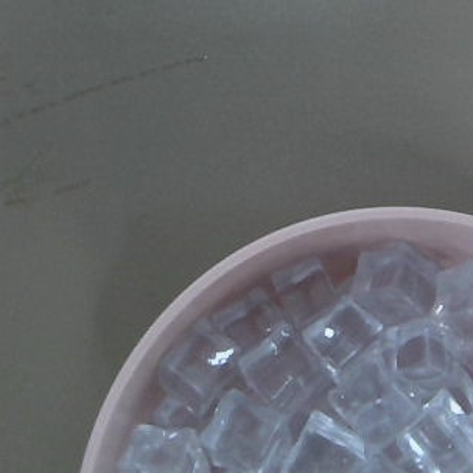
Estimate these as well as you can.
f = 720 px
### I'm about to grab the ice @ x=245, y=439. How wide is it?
2.7 cm.

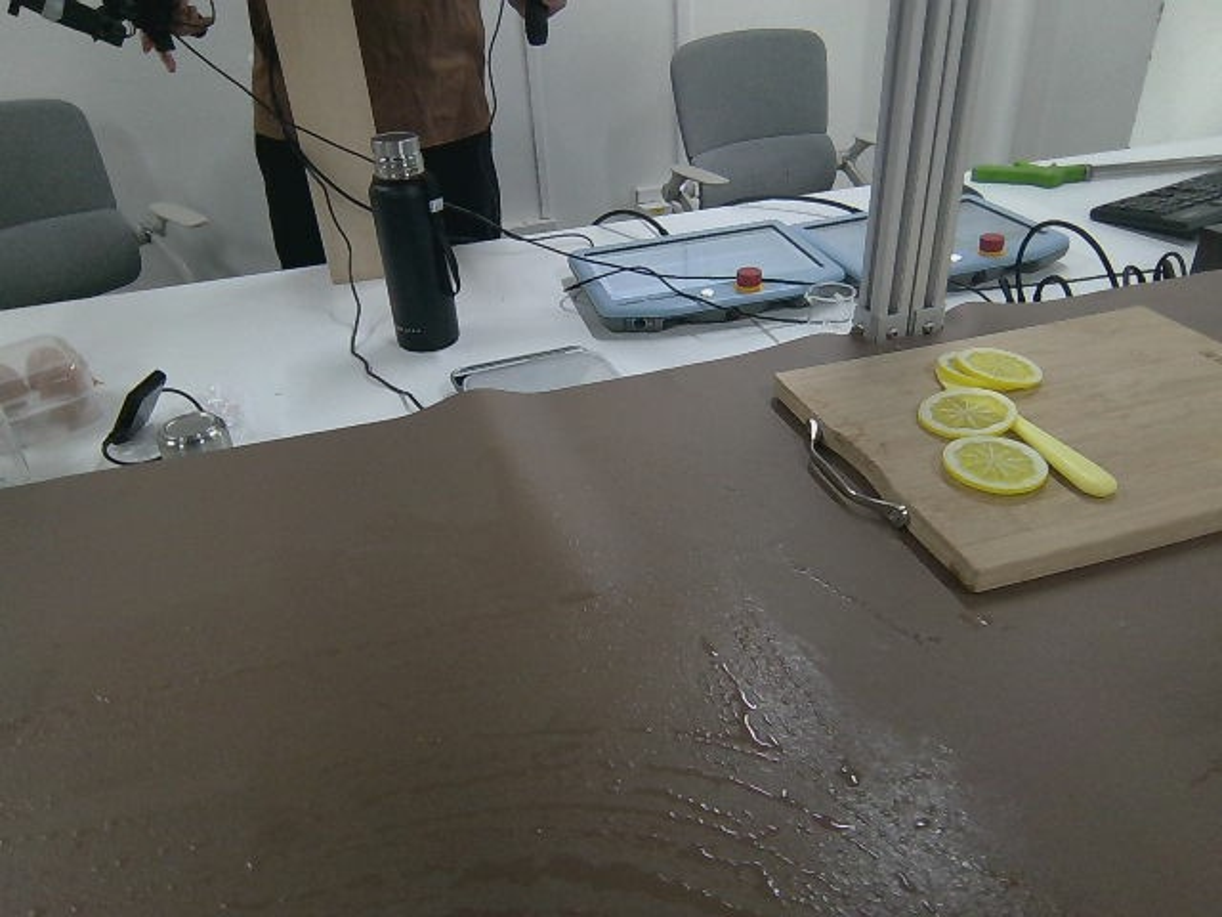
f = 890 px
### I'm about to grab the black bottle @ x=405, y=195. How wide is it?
6.8 cm.

